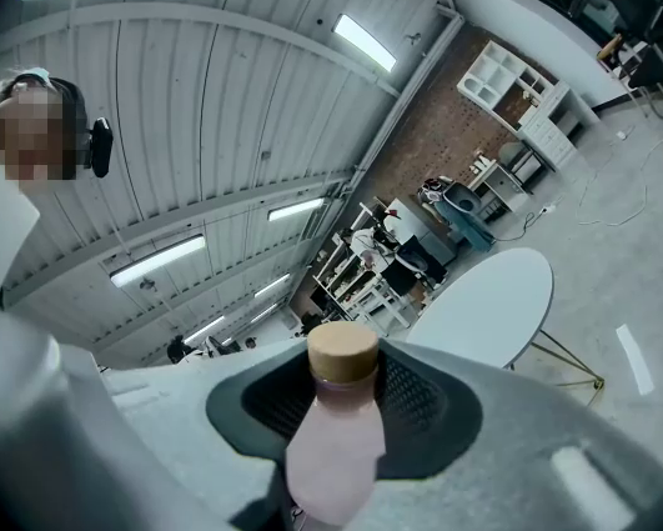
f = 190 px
The spot at (400, 181) vs the spot at (433, 240): is the first one nearer the camera? True or false?
=> False.
Give a pixel on any table, and its distance along the optical axis in metres.
=> (490, 301), 0.40 meters
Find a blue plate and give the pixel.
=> I don't see any blue plate in this image.
